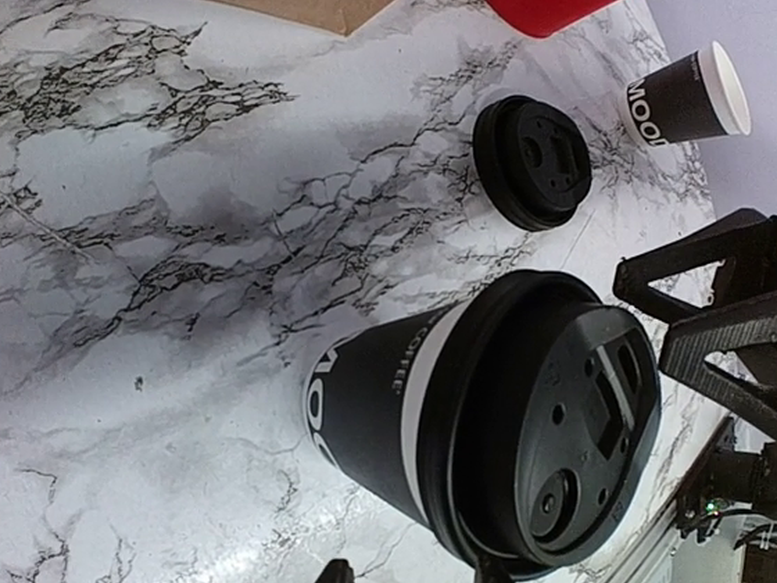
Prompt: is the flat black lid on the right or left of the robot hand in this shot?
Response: Right.

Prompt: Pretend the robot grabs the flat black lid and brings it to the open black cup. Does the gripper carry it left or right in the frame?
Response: Right.

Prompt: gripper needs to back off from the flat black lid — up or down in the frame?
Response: Down.

